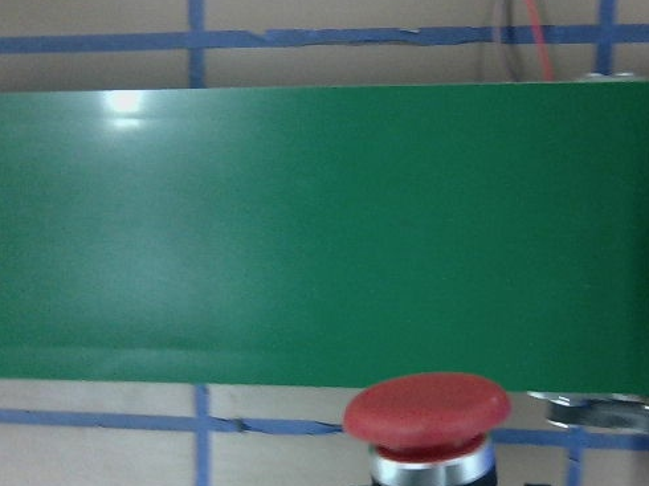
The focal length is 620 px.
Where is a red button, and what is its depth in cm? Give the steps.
Location: (424, 416)
Edges: (345, 416), (506, 416)
Span in pixels = 506 - 345 = 161 px
True span: about 4.1 cm
Depth = focal length * true span / span in pixels = 620 * 4.1 / 161 = 15.8 cm
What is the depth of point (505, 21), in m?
0.348
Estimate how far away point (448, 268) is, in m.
0.303
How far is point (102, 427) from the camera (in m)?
0.407
